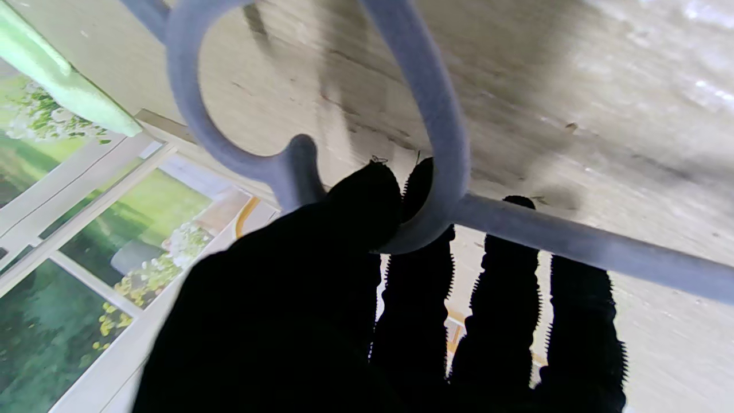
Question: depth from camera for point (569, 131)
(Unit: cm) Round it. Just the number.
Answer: 10

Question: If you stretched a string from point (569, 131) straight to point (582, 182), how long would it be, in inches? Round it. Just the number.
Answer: 1

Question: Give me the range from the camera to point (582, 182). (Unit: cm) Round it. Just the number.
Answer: 12

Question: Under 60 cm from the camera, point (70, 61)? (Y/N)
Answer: Y

